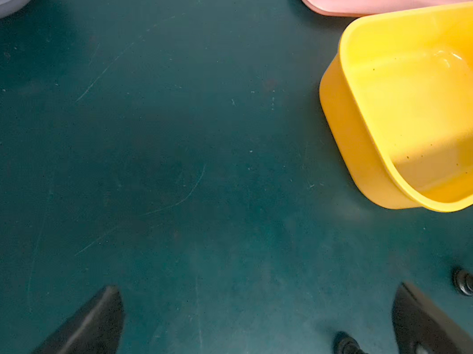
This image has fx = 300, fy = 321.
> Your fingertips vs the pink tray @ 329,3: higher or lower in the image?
lower
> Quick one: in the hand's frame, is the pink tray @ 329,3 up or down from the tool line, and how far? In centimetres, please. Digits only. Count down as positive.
-6.3
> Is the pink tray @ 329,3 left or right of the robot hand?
right
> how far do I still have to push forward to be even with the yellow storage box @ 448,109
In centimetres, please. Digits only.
25.0
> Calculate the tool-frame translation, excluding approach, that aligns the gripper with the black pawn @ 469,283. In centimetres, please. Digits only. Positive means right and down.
[+18.5, +13.4]
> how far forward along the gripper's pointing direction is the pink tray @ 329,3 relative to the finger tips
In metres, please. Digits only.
0.298
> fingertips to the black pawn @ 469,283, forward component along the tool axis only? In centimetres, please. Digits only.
11.6
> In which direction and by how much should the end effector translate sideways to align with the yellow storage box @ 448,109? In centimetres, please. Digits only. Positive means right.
+21.5
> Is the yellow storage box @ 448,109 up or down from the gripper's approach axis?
down
